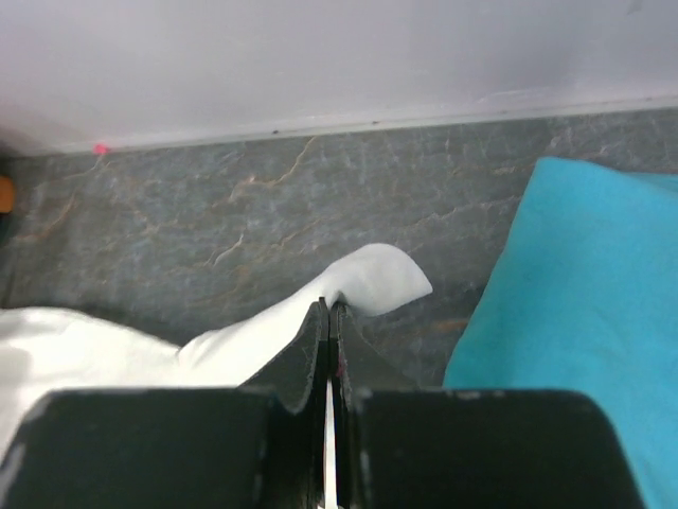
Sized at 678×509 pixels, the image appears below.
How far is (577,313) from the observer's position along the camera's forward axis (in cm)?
24.9

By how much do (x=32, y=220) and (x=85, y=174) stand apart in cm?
10.5

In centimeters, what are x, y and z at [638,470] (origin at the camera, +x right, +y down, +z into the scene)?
(16.5, 11.8, 22.5)

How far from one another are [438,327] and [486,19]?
0.673 ft

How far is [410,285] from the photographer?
16.6cm

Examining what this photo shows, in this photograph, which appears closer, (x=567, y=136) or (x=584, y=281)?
(x=584, y=281)

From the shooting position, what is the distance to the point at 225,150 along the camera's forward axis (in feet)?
1.434

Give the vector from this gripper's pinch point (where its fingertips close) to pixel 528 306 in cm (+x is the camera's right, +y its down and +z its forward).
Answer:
(12.3, 1.2, 11.2)

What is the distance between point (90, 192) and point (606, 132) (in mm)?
547

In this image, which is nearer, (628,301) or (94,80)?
(628,301)

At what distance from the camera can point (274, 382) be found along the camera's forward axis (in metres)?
0.080

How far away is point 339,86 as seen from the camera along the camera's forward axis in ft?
1.111

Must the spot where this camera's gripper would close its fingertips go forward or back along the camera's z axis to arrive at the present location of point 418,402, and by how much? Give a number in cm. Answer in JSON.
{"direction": "back", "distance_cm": 11.5}

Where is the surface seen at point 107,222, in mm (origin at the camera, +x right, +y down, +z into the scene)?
(-272, -39, 486)

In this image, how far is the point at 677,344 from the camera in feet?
0.758

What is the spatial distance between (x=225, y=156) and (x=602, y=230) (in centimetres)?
34.7

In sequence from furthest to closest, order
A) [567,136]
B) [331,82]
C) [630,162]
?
[331,82]
[567,136]
[630,162]

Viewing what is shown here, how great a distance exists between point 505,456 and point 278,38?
0.317m

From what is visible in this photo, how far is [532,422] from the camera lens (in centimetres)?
3.2

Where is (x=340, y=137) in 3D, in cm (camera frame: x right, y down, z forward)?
(0.3, -10.9, 38.3)

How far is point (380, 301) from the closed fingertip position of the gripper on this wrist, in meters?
0.022

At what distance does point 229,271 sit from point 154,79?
18.6 centimetres

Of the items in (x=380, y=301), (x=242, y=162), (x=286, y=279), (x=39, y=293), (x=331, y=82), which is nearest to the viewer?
(x=380, y=301)

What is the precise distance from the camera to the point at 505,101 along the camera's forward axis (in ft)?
1.057

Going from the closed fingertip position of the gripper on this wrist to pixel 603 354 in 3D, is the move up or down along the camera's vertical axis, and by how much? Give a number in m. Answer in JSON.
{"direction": "down", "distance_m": 0.038}

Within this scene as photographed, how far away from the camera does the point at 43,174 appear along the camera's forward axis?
0.565 metres

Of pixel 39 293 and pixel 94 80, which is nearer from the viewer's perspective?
pixel 94 80
